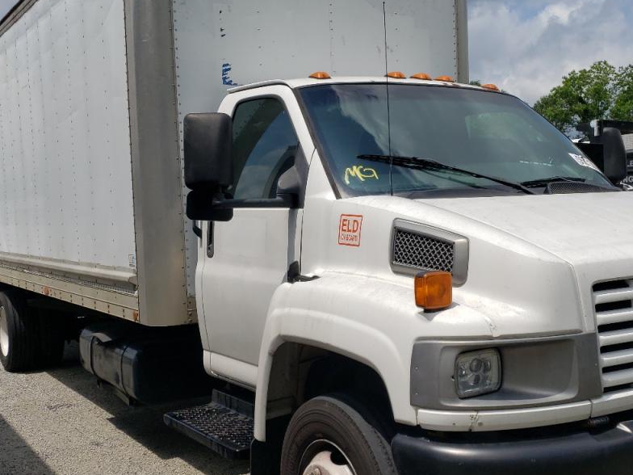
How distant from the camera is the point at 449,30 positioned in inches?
240

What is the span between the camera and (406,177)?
3826mm

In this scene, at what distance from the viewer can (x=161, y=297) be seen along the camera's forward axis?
16.6 ft

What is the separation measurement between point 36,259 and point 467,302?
5489 mm

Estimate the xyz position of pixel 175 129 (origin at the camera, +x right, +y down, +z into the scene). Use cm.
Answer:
(-83, -64, 506)

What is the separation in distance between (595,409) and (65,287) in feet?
16.4

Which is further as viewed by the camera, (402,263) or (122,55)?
(122,55)

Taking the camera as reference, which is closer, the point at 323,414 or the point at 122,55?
the point at 323,414

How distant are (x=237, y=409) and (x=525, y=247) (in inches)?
94.6

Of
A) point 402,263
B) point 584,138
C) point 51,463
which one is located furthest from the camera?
point 584,138

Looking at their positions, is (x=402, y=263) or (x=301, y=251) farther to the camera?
(x=301, y=251)

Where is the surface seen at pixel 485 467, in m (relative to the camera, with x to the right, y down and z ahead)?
(0.57, 0.78, 2.78)

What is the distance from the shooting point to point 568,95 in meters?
63.3

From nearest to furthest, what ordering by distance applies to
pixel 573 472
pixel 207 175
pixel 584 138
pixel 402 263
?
pixel 573 472 → pixel 402 263 → pixel 207 175 → pixel 584 138

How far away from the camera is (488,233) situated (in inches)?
122

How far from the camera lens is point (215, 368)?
16.1 ft

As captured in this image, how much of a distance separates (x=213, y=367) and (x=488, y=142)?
2047mm

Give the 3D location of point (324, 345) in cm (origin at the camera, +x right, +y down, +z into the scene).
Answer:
(3, 44, 344)

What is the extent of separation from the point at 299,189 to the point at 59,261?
141 inches

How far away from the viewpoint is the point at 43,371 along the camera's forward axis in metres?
9.44

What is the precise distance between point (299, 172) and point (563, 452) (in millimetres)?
1888

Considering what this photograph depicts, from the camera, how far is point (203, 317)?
195 inches

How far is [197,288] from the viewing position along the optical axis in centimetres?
499
